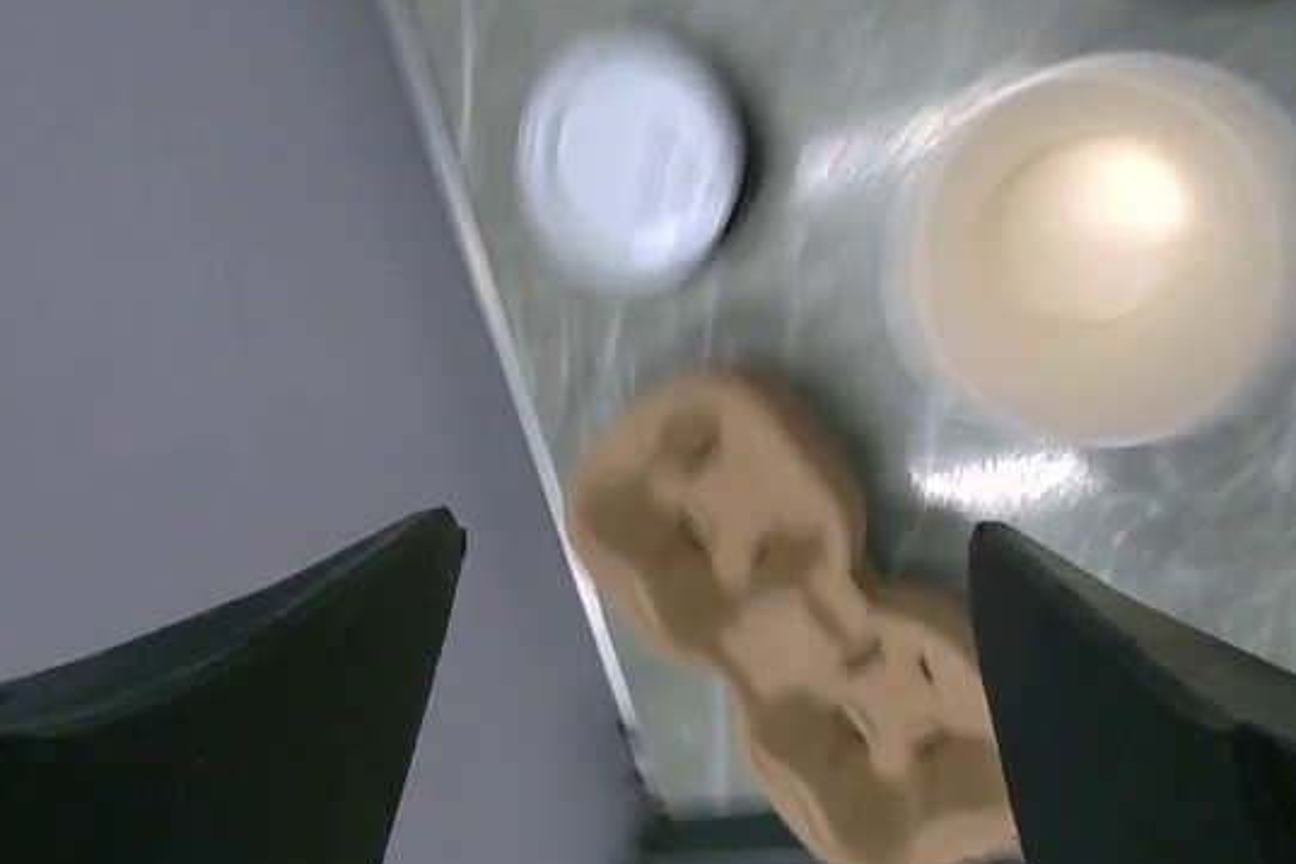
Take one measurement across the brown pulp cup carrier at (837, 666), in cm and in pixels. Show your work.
Real size ≈ 21.8 cm
Endpoints: (629, 414), (993, 855)
Size in the image = √((993 − 629)² + (855 − 414)²) = 572 px
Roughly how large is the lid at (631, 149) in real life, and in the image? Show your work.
Real size ≈ 10.4 cm
Endpoints: (631, 34), (631, 285)
Size in the image = 285 − 34 = 251 px
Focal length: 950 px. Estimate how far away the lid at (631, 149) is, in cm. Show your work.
Depth = focal length × real size / size in the image = 950 × 10.4 / 251 = 39.4 cm
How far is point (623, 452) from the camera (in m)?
0.369
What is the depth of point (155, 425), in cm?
31.9
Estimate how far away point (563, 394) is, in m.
0.449
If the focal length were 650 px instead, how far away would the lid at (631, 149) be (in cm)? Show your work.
Depth = focal length × real size / size in the image = 650 × 10.4 / 251 = 26.9 cm
